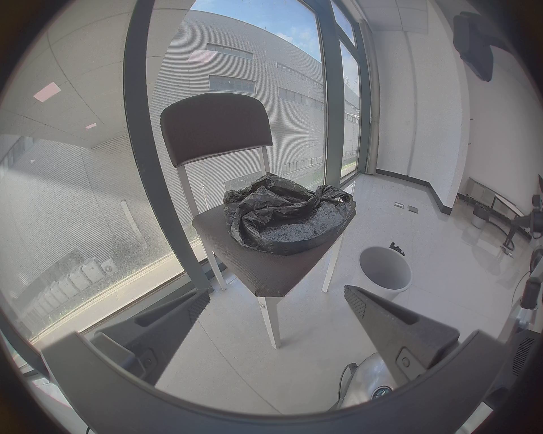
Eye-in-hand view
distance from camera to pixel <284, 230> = 31 centimetres
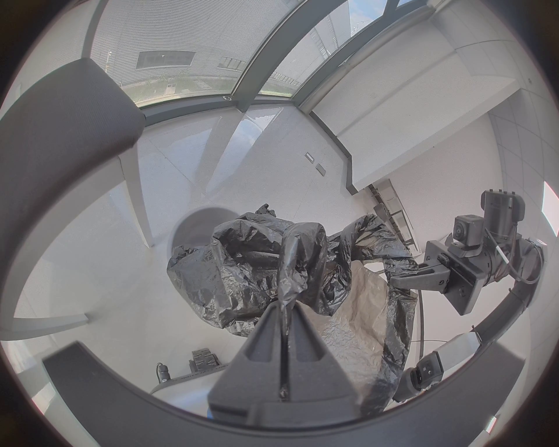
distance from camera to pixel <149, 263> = 38 centimetres
